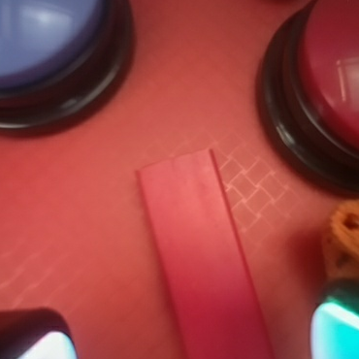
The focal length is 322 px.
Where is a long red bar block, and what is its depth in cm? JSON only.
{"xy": [208, 283], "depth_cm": 11.1}
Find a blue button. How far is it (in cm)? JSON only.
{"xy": [12, 36], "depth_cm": 10.0}
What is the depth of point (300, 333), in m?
0.12
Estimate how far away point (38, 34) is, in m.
0.10
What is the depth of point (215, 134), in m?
0.13
